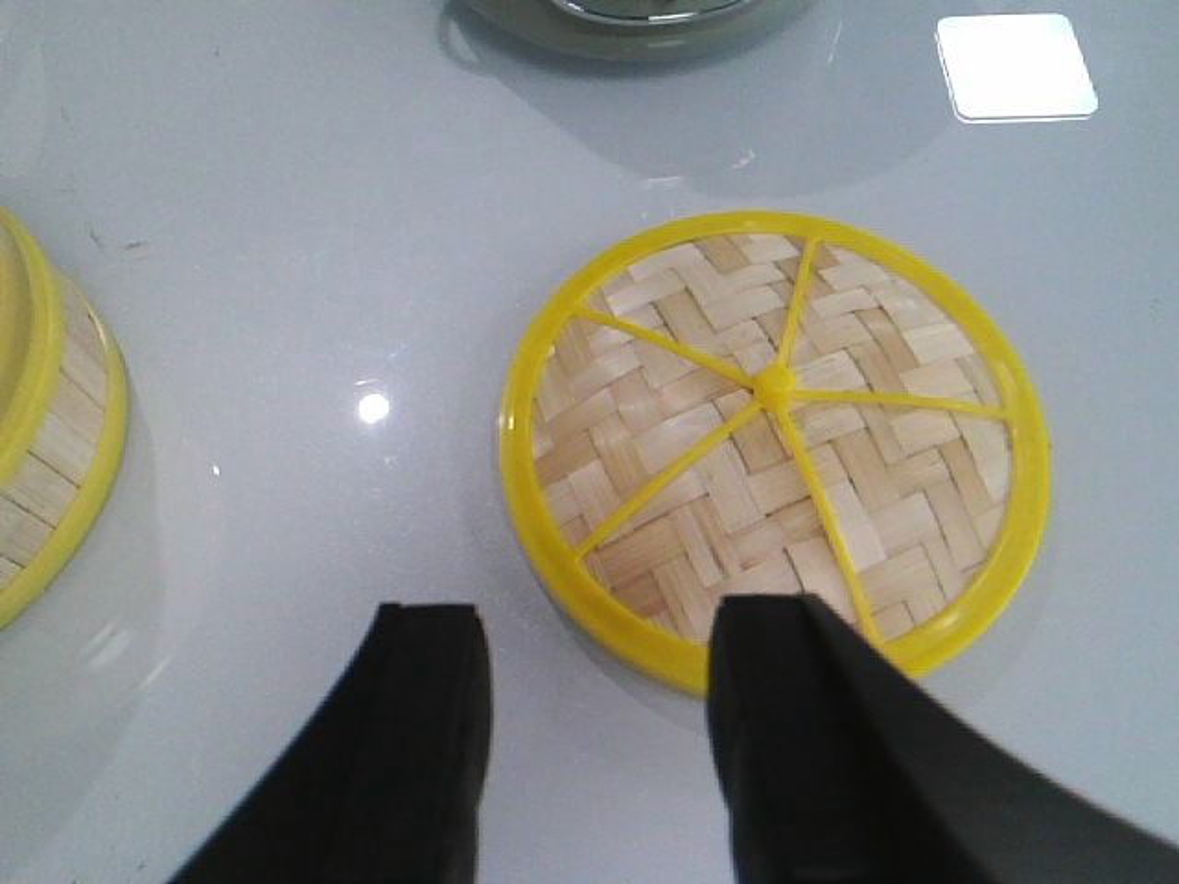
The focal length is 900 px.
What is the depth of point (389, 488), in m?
0.387
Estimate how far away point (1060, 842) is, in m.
0.066
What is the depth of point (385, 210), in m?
0.460
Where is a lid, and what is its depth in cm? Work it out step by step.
Position in the image: (774, 444)
Edges: (501, 470), (1043, 426)
Apparent size = √((1043 − 501)² + (470 − 426)²) = 544 px
Real size ≈ 22.0 cm
Distance from the camera = focal length × real size / apparent size = 900 × 22.0 / 544 = 36.4 cm
